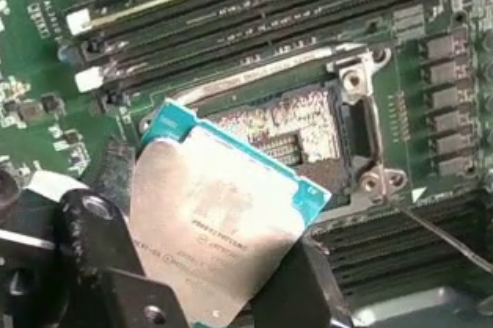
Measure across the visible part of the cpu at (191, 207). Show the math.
True size ≈ 4.2 cm
Edges: (136, 163), (272, 272)
Size in pixels = √((272 - 136)² + (272 - 163)²) = 174 px
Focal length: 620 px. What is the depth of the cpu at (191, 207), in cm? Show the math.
Depth = focal length × true size / size in pixels = 620 × 4.2 / 174 = 15.0 cm
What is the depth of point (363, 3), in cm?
23.2
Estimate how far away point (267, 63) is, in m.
0.244
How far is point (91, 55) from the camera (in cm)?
23.0
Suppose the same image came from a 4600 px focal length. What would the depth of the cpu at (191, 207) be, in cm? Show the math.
Depth = focal length × true size / size in pixels = 4600 × 4.2 / 174 = 111.0 cm
